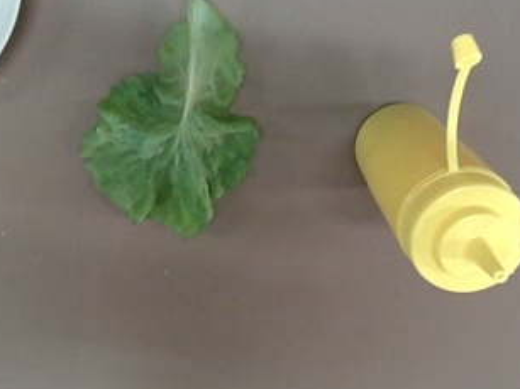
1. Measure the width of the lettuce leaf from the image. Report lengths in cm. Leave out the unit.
14.3
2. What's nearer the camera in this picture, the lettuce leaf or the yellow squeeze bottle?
yellow squeeze bottle
